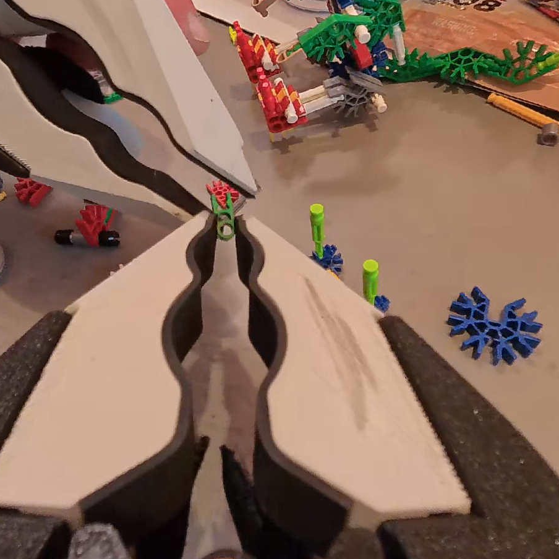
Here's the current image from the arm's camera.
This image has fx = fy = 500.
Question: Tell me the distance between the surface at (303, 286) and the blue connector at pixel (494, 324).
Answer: Around 15.8 cm.

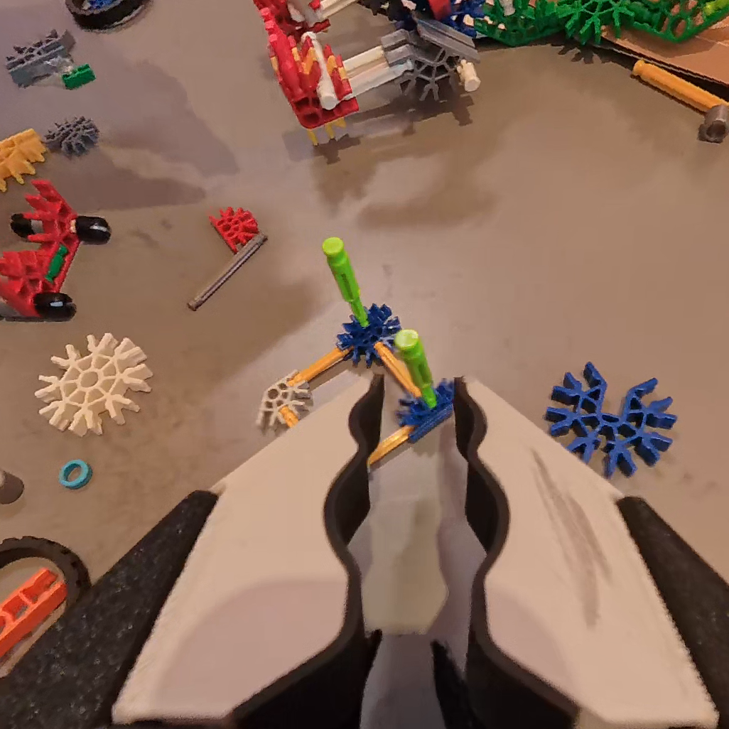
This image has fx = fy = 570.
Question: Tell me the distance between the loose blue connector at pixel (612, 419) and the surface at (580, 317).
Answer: Around 4.2 cm.

